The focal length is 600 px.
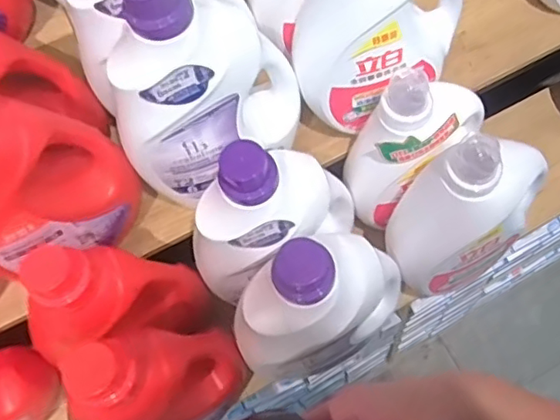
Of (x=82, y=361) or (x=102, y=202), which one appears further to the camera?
(x=102, y=202)

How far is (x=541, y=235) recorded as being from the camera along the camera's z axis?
39.27 inches

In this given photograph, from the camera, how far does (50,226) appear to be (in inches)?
27.90

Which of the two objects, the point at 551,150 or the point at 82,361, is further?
the point at 551,150

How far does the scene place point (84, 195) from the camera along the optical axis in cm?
73.5

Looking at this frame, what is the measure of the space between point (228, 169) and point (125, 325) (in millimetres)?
248

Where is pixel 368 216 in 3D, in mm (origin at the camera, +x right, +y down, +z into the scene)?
(131, 8, 865)

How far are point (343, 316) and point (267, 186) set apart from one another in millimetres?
158

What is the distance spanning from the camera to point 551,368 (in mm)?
1641

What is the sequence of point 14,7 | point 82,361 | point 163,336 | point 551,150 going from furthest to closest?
point 551,150 → point 14,7 → point 163,336 → point 82,361

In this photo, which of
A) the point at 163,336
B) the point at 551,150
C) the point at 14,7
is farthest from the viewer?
the point at 551,150

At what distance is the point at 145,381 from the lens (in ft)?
2.057

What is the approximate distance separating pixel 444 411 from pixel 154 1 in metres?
0.422

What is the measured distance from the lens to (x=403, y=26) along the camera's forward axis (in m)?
0.666

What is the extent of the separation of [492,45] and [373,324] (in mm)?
495

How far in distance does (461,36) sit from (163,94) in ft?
1.724

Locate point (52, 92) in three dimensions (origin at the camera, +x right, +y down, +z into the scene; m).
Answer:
(-0.273, -0.147, 0.776)

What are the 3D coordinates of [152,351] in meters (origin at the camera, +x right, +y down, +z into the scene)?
(-0.123, 0.140, 0.636)

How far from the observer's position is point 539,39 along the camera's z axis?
2.982 feet

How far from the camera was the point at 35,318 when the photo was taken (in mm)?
700

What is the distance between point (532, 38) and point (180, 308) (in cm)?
67.6

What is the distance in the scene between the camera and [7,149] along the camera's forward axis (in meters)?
0.607

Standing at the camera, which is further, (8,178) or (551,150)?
(551,150)
